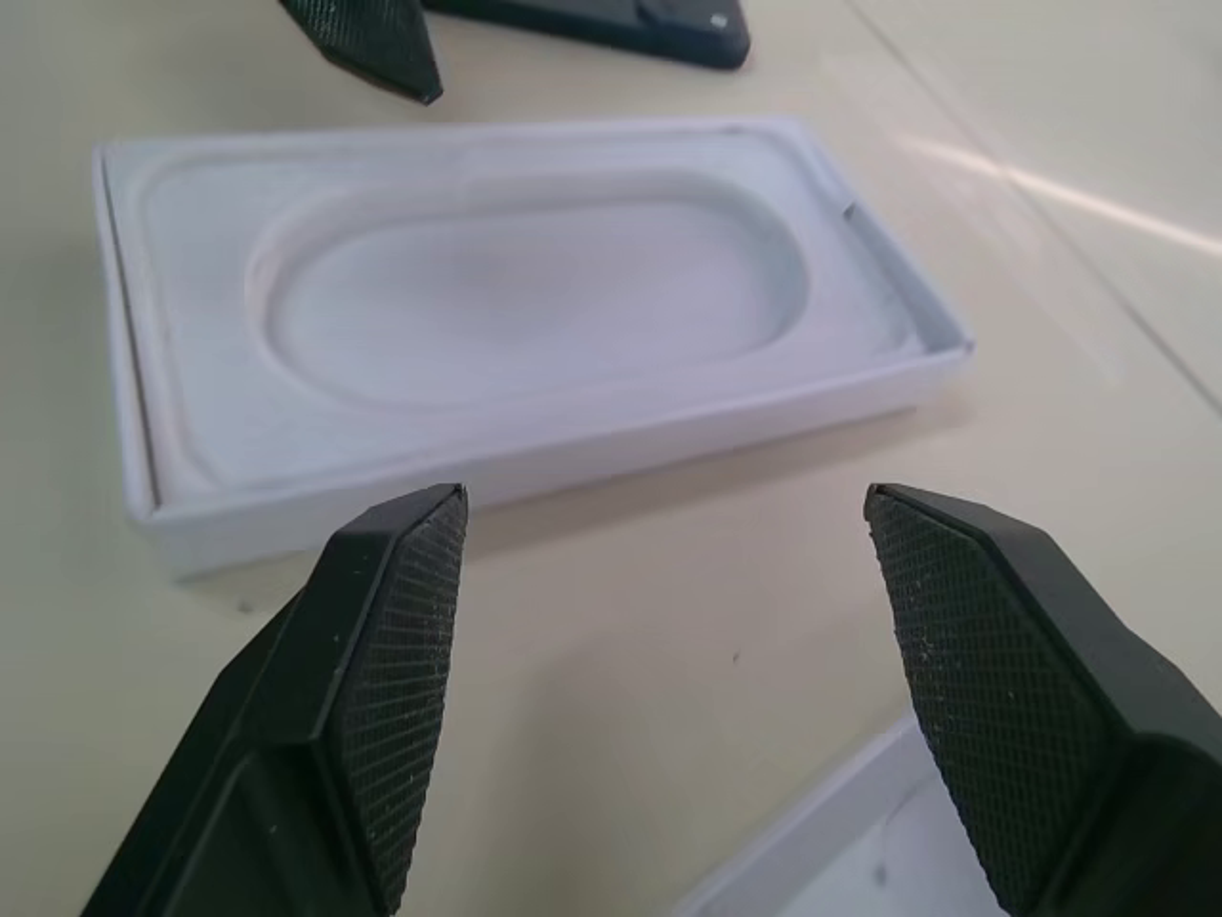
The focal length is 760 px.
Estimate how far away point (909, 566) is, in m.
0.090
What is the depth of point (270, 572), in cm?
13.4
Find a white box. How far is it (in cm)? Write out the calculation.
Location: (358, 319)
Edge pixels: (114, 362), (923, 279)
Size in the image = sqrt((923 - 114)^2 + (362 - 279)^2) = 813 px
Physical size ≈ 18.1 cm
Depth = focal length * physical size / size in the image = 760 * 18.1 / 813 = 16.9 cm
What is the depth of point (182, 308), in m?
0.144
